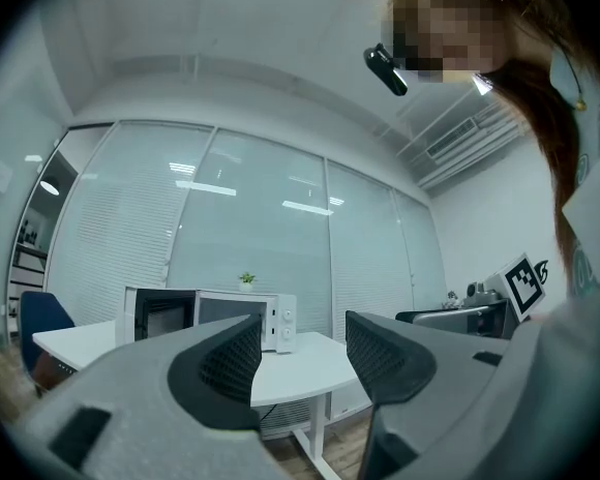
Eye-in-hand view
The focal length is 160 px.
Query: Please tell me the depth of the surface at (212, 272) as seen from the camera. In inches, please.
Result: 33.0
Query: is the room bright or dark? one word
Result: Bright
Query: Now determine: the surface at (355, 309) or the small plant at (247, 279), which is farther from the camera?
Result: surface at (355, 309)
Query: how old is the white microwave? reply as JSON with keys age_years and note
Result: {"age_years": null, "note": "can't tell the microwave's age from a photo"}
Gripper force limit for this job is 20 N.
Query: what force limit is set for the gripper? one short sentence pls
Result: The gripper force limit is 20 N.
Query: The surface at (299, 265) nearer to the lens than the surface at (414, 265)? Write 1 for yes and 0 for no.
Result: 1
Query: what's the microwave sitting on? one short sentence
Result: The microwave is on a white table.
